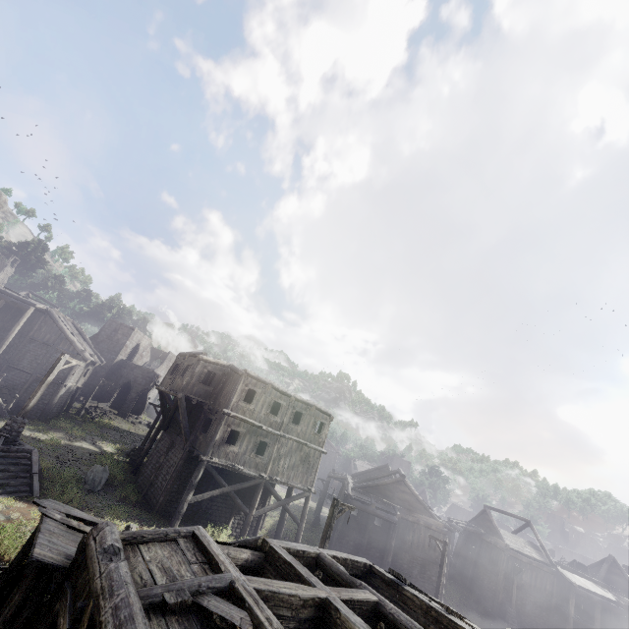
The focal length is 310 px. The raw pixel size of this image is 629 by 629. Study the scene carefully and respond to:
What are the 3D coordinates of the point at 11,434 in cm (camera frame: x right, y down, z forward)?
(-1485, 590, 1541)

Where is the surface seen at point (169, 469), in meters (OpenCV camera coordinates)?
(-9.30, 9.93, 20.17)

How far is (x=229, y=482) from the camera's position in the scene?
21.8m

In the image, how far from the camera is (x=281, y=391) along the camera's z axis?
75.0 ft

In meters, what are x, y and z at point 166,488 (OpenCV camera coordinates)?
(-9.02, 10.64, 19.19)

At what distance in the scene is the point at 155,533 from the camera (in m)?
7.29

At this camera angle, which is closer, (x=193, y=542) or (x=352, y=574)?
(x=193, y=542)

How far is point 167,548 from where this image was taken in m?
7.04

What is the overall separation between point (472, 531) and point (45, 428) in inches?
1783

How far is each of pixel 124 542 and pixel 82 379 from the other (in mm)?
33632

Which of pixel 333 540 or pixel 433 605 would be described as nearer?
pixel 433 605

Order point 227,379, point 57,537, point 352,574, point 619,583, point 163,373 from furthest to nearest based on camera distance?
point 163,373
point 619,583
point 227,379
point 352,574
point 57,537

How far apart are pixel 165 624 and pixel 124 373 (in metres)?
46.1

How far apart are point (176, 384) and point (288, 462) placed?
31.4ft

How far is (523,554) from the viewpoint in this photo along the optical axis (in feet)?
109

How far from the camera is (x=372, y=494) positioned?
99.2ft

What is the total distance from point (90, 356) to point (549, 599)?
5215 cm

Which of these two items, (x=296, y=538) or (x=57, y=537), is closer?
(x=57, y=537)

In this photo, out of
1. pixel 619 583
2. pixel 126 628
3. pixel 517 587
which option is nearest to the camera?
pixel 126 628

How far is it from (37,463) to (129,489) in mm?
5459

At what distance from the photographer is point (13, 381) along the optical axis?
28.7 m

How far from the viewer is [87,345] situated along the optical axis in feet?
115

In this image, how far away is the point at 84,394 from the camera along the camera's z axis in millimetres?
41438
